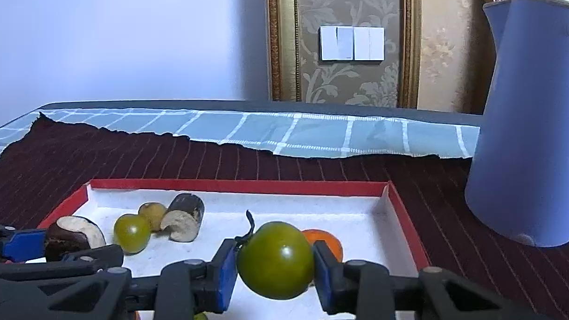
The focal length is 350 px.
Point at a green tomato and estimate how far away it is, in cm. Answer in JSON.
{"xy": [276, 266], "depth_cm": 12.1}
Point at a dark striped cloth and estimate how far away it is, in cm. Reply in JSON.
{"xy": [239, 160], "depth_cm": 43.8}
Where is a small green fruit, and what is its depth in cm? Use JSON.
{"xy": [132, 233], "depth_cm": 27.1}
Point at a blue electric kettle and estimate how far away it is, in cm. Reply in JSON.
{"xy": [547, 118], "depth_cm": 22.7}
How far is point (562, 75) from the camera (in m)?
0.21
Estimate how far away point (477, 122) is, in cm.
53.0
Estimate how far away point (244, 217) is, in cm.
32.7
